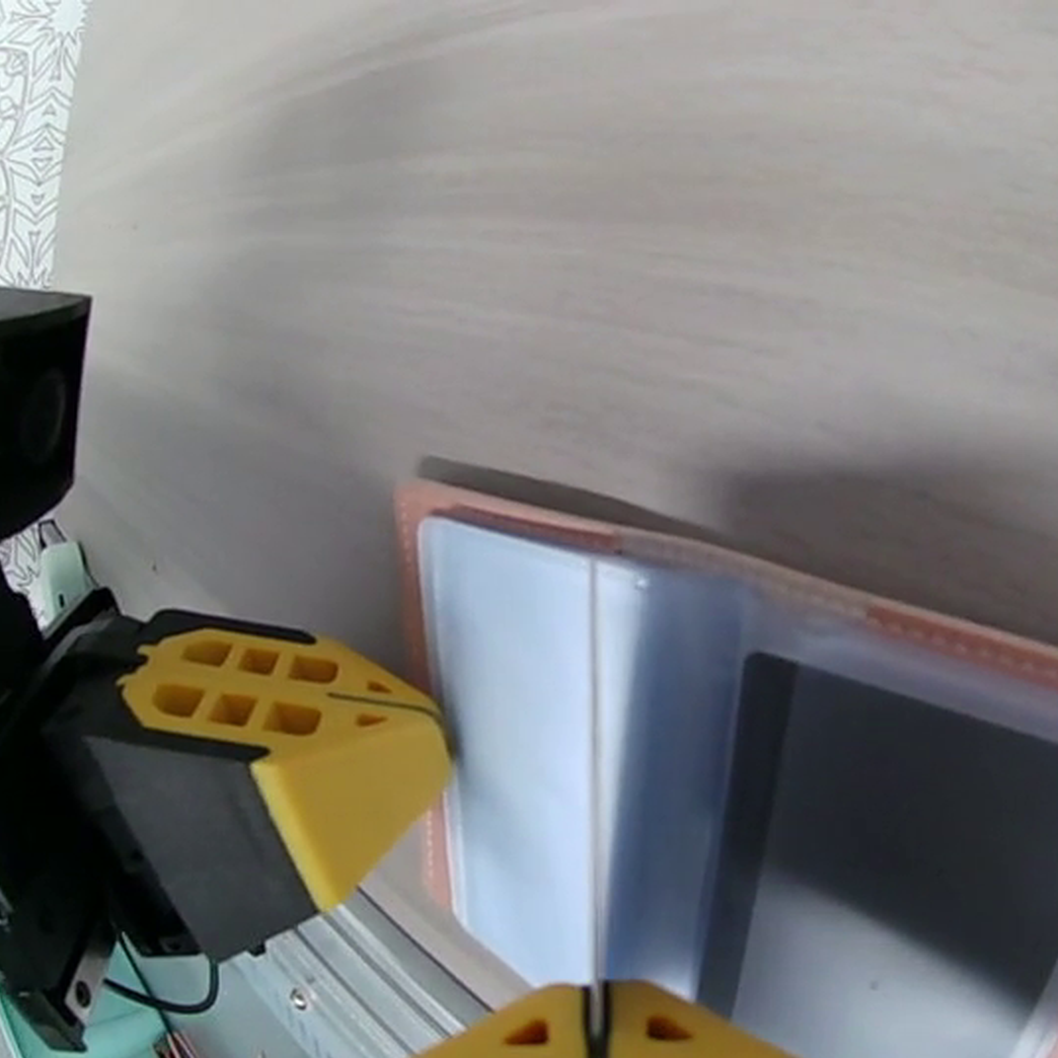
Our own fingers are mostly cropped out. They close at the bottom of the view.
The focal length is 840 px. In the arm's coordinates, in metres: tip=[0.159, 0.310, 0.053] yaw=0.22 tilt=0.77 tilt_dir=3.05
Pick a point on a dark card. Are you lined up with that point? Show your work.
Dark card: at (932, 849)
Spot straight below the gripper: (800, 889)
Gap right in the picture ≈ 0.019 m
Gap up in the picture ≈ 0.013 m
Picture right, in the arm's axes = (cos(yaw), sin(yaw)) = (cos(0.22), sin(0.22)) = (0.976, 0.218)
Picture up, in the arm's axes = (-sin(yaw), cos(yaw)) = (-0.218, 0.976)
Move = gap right × picture right + gap up × picture up = 0.019 × (0.976, 0.218) + 0.013 × (-0.218, 0.976) = (0.016, 0.017) m
Target = tip + move = (0.159, 0.310) + (0.016, 0.017) = (0.175, 0.327) m
Distance to move = √(0.016² + 0.017²) = 0.023 m
Lined up (within 0.02 m)? 0.023 ≥ 0.02, so no
